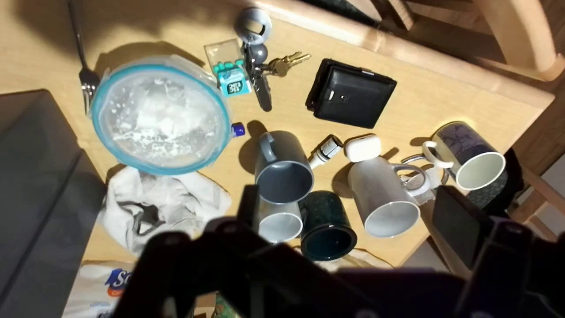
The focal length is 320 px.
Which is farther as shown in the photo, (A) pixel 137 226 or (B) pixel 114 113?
(A) pixel 137 226

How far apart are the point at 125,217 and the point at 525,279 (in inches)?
21.28

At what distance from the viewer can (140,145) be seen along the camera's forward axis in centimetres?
41.0

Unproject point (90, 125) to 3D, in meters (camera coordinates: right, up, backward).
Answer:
(-0.282, 0.050, -0.470)

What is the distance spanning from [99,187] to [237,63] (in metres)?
0.30

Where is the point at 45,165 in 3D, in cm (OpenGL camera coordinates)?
(-28.9, -0.6, -39.0)

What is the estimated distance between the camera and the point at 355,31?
1.445 feet

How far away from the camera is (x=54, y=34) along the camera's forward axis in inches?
15.31

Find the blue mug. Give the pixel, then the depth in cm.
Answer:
(329, 225), 56.2 cm

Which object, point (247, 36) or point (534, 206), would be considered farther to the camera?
point (534, 206)

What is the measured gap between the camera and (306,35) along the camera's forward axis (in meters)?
0.43

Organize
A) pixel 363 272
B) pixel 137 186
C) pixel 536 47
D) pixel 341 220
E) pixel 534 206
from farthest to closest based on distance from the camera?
pixel 534 206
pixel 341 220
pixel 137 186
pixel 536 47
pixel 363 272

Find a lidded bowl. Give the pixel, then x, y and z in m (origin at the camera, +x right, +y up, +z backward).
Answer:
[160,119], at (-0.152, 0.050, -0.396)

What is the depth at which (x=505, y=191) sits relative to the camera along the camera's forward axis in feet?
4.08

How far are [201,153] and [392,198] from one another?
0.950 feet

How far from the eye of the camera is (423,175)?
0.51 meters

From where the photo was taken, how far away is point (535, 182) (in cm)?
116.1

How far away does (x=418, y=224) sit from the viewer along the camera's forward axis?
73.8 cm

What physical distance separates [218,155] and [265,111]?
106 millimetres
